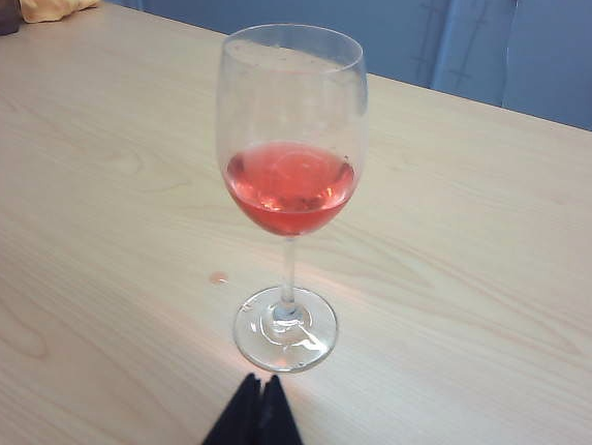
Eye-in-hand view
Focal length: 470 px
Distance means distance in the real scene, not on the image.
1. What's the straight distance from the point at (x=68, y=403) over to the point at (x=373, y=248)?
Approximately 24.7 centimetres.
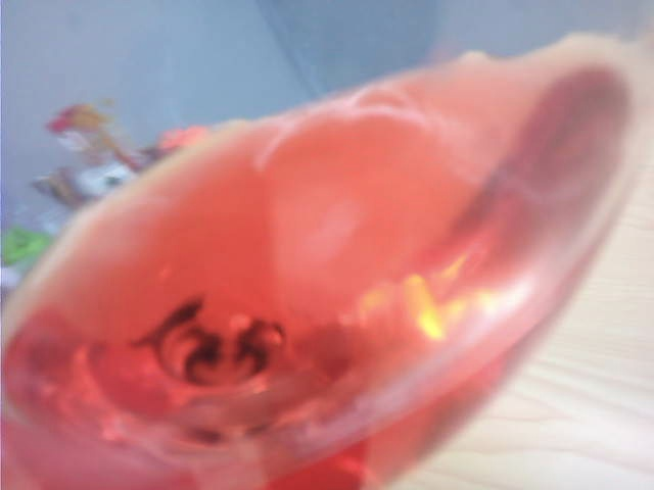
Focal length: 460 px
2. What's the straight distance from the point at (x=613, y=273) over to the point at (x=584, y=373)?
Approximately 7.2 centimetres.
